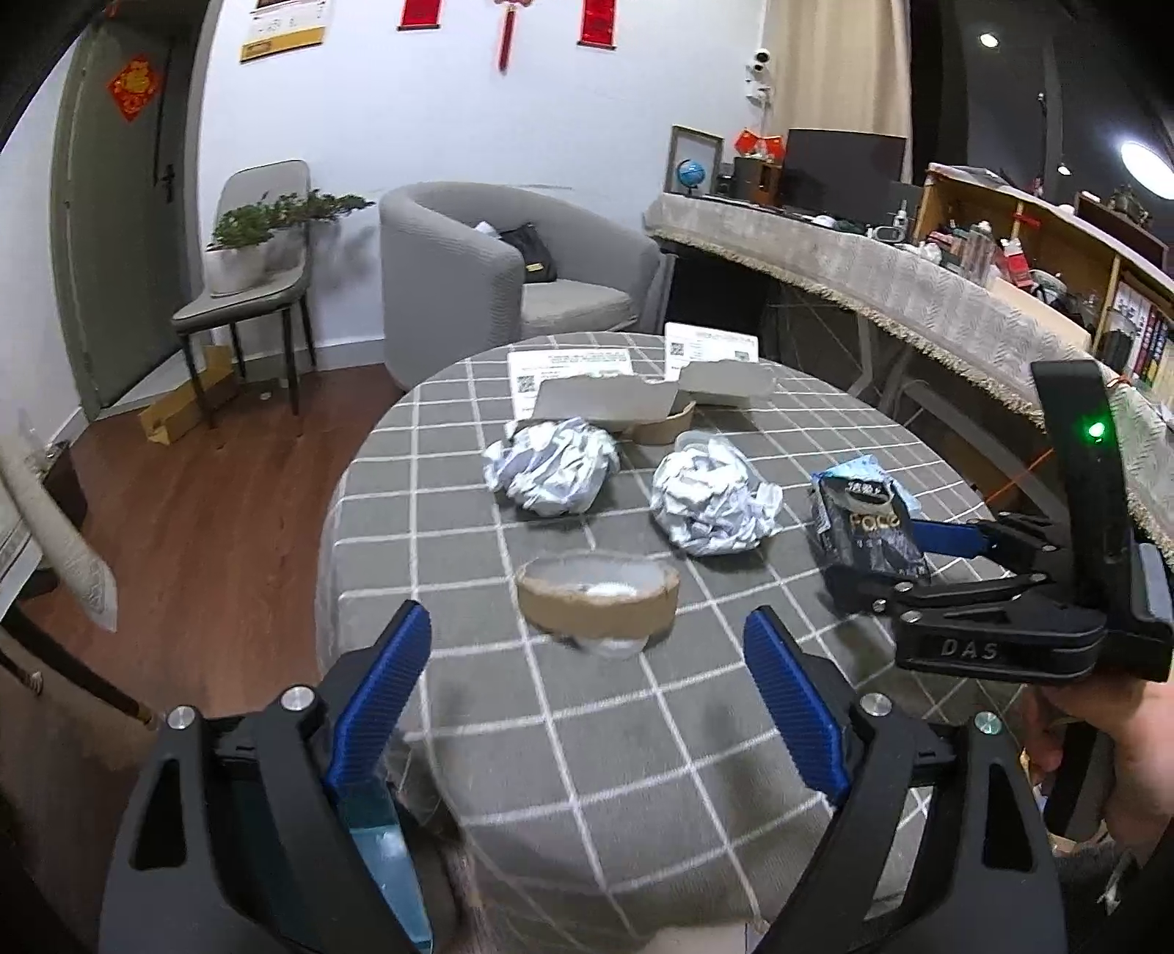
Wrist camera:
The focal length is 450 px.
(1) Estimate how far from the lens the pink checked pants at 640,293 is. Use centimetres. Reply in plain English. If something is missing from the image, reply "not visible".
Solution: not visible
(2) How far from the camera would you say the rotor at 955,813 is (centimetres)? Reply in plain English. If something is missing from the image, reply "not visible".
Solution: not visible
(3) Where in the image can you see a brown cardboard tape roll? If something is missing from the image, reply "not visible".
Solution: 597,605
